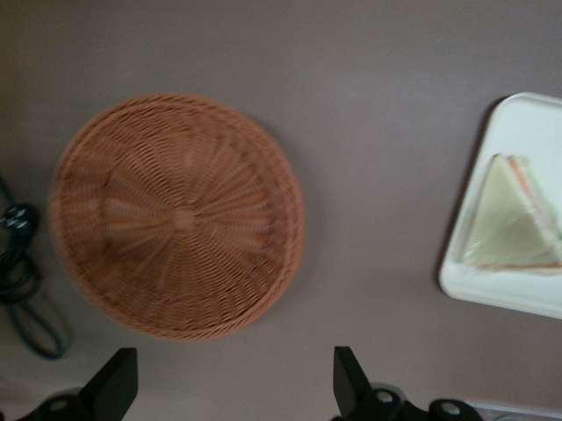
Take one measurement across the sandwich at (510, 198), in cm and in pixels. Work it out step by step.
Real size ≈ 15.0 cm
Edge pixels: (510, 155), (510, 268)
Size in the image = 268 − 155 = 113 px
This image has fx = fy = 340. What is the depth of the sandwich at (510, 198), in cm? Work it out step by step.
Distance from the camera = focal length × real size ÷ size in the image = 340 × 15.0 ÷ 113 = 45.1 cm
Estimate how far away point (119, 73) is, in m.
0.414
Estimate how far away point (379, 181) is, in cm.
43.6
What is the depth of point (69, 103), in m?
0.422
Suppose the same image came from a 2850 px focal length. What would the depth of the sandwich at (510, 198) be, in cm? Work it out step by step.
Distance from the camera = focal length × real size ÷ size in the image = 2850 × 15.0 ÷ 113 = 378.3 cm
